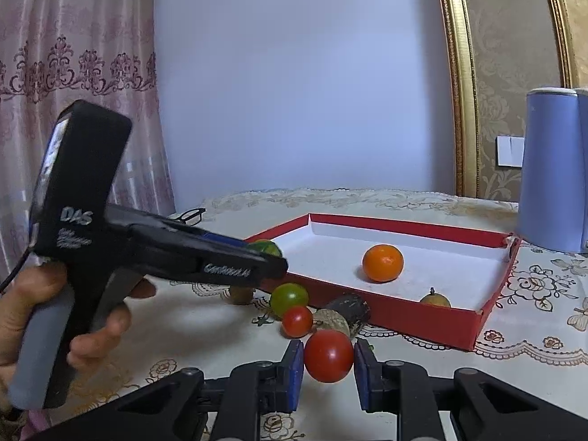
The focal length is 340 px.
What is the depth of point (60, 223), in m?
0.113
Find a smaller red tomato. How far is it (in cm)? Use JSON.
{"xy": [298, 322], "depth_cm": 27.1}
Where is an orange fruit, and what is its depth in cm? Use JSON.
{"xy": [382, 263], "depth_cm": 34.5}
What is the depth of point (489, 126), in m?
0.839
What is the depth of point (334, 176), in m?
1.163
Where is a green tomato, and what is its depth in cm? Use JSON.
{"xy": [288, 295], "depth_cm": 30.0}
